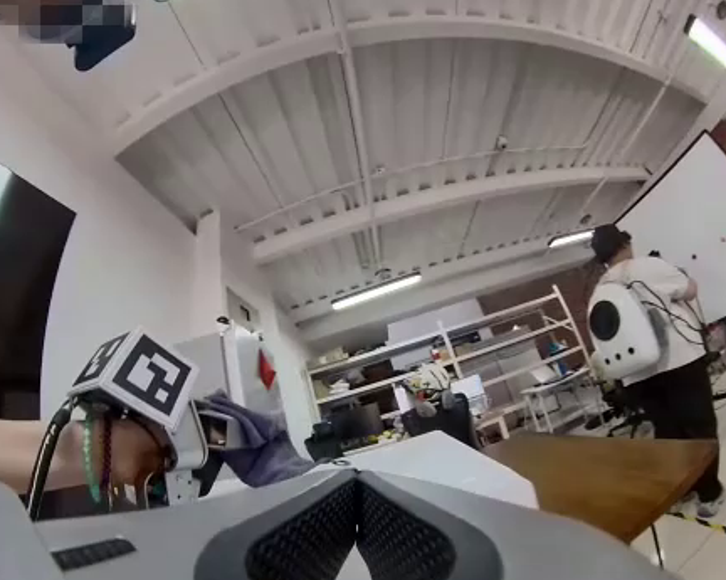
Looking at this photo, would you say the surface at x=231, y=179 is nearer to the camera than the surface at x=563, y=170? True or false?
true
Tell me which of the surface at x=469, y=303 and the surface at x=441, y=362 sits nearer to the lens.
It's the surface at x=441, y=362.
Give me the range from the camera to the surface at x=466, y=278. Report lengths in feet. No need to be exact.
14 ft, roughly.
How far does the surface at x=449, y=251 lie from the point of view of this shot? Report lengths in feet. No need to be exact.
Depth: 12 ft.
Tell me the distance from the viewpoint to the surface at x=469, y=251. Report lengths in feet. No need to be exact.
About 13 ft from the camera.
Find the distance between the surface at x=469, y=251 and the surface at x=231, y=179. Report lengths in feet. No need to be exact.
Around 11 ft.
